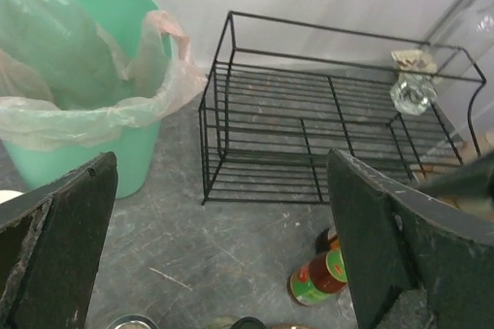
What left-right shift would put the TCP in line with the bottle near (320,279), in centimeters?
right: 12.8 centimeters
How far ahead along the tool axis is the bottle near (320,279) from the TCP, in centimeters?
7.3 centimeters
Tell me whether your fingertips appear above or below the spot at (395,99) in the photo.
below
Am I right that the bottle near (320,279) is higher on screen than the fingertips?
no
